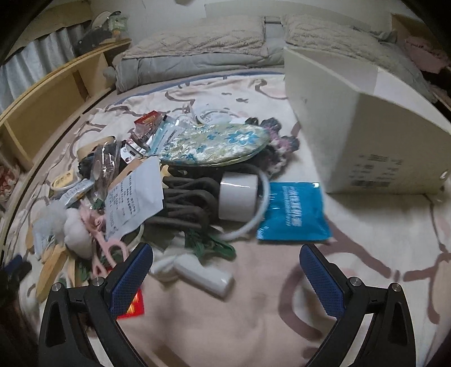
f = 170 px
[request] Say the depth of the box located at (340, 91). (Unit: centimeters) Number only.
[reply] 9.7
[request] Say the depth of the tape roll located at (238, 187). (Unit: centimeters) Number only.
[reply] 14.0
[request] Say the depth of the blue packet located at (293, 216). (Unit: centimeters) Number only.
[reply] 14.6
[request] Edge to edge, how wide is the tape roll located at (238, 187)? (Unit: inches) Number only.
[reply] 1.2
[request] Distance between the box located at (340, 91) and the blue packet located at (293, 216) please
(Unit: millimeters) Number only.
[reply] 117
